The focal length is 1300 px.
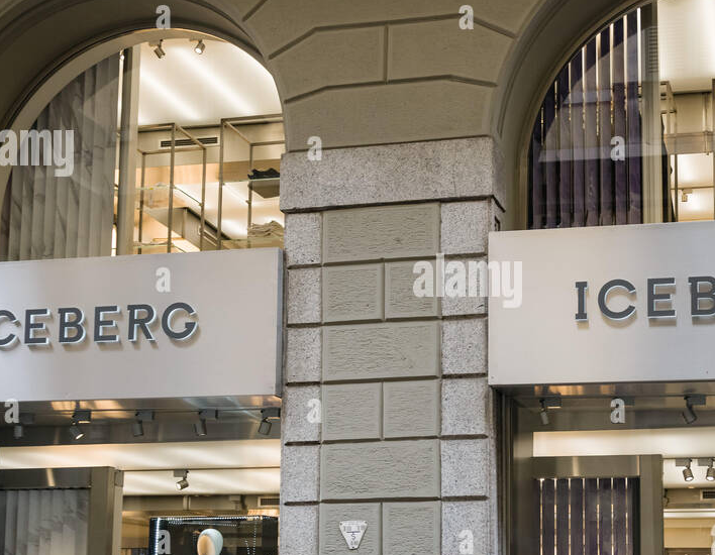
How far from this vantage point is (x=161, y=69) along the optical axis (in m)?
11.8

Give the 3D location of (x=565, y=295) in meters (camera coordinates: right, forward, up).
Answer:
(1.53, 9.47, -0.13)

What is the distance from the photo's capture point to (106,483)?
11.0m

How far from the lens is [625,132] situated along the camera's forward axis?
10.4 m

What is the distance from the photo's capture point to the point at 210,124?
37.3ft

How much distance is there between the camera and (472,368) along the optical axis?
9537mm

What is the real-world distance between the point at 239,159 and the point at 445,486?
3488 mm

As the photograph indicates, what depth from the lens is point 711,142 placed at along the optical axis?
10.1m

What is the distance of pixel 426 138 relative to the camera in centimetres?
1005

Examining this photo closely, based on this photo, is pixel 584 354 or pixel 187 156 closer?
pixel 584 354

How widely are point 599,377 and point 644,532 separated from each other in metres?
1.28

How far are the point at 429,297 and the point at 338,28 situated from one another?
2348 mm

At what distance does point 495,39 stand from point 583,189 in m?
1.42

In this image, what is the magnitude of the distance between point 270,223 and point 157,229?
3.48 ft

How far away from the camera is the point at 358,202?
396 inches

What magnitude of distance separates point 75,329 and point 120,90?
2568 mm

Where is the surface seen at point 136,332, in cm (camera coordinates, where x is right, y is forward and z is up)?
(-172, 1032, -43)

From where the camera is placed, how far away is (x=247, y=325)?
32.9 ft

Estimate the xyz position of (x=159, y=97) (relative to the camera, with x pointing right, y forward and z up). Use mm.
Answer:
(-1735, 11681, 1582)

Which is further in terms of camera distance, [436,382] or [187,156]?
[187,156]

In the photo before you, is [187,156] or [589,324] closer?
[589,324]
